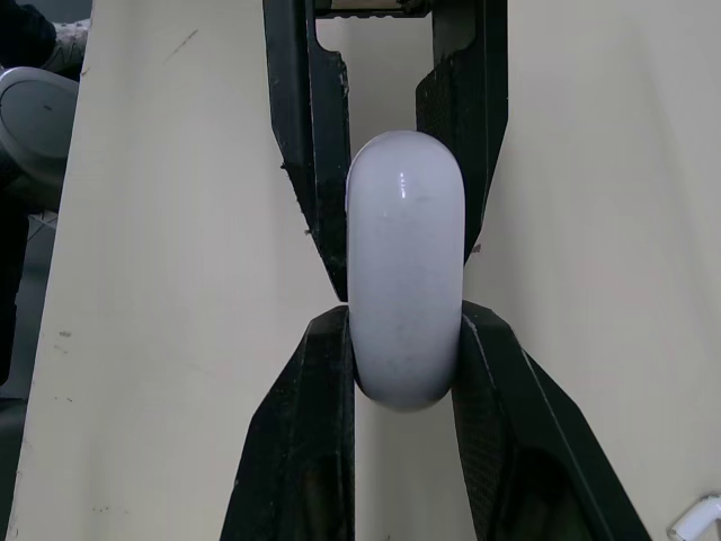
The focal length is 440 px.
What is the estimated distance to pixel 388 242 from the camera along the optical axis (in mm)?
71

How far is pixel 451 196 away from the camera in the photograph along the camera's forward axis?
73 mm

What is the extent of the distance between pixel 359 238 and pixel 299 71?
3.6 centimetres

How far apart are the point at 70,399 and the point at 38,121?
0.821 ft

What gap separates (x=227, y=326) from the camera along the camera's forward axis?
6.49 inches

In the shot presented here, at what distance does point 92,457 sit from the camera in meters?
0.156

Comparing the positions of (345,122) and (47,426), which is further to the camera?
(47,426)

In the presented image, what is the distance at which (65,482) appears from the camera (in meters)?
0.154

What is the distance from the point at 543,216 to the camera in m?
0.178

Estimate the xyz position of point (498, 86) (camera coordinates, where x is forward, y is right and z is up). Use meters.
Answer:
(0.089, 0.028, 0.038)

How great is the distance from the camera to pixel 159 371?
0.161 meters

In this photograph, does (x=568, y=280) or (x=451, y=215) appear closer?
(x=451, y=215)

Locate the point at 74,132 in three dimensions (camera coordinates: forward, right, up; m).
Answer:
(0.181, -0.120, 0.059)

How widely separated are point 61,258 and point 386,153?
156mm

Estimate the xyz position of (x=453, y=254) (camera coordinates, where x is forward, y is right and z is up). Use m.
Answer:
(0.074, 0.015, 0.003)

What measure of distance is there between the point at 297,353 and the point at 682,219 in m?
0.186

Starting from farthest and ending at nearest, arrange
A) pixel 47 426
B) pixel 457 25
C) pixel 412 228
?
pixel 47 426 > pixel 457 25 > pixel 412 228

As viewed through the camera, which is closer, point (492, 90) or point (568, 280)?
point (492, 90)

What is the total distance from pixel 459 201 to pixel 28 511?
18.2 centimetres

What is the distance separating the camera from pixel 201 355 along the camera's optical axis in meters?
0.163

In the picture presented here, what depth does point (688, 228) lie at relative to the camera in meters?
0.183

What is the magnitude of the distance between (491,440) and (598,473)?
0.014m

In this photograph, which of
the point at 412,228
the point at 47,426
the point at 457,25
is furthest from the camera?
the point at 47,426
